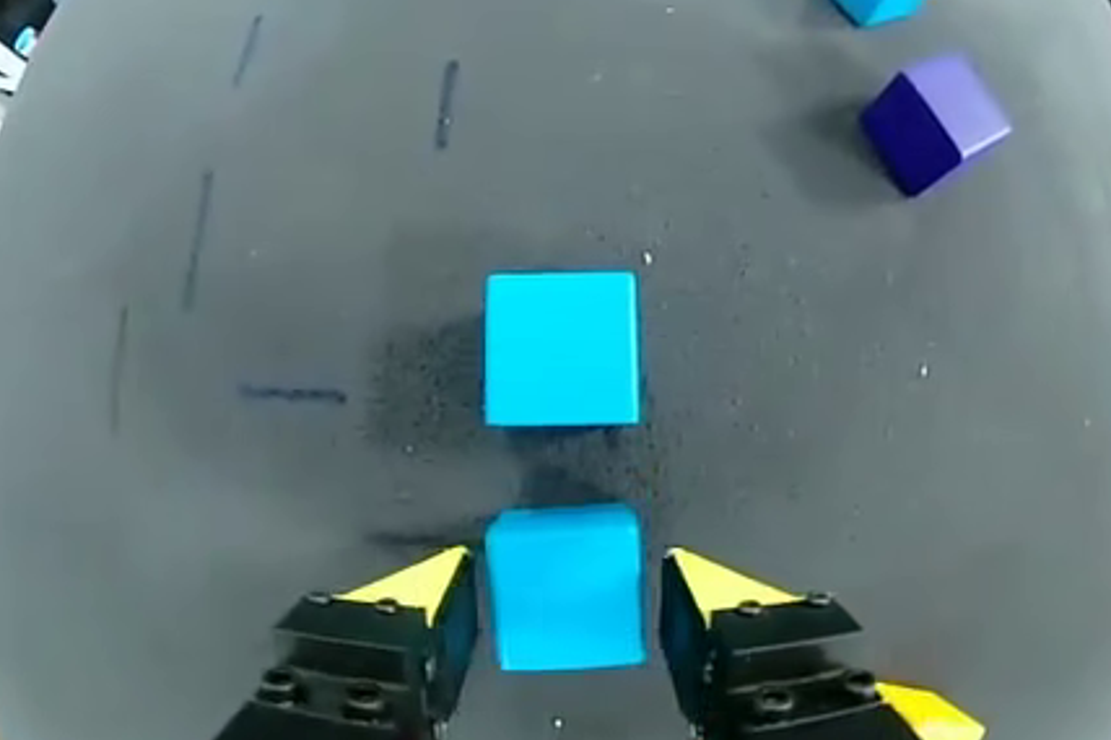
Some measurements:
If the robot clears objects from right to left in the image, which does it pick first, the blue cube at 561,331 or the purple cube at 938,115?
the purple cube

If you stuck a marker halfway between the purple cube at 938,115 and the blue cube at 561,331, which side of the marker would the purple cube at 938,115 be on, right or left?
right

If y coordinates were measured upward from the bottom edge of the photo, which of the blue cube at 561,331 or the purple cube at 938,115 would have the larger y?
the purple cube

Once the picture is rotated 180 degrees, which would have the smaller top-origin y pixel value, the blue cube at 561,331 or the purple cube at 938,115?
the blue cube

